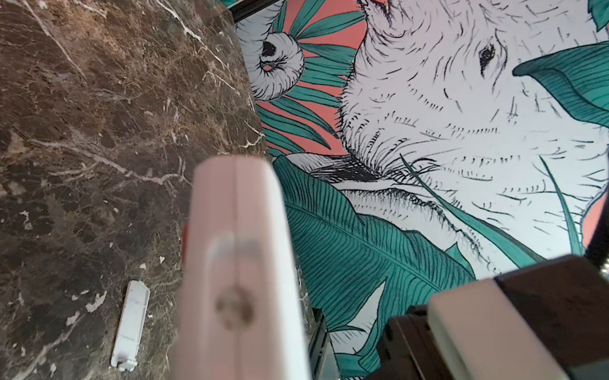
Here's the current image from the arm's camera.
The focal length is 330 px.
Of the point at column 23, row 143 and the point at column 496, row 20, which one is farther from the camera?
point at column 496, row 20
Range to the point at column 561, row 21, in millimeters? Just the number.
715
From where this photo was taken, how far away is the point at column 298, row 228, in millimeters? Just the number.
839
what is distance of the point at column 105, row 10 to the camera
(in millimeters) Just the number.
303
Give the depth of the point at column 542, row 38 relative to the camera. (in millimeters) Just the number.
722
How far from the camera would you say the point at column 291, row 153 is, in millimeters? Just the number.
830
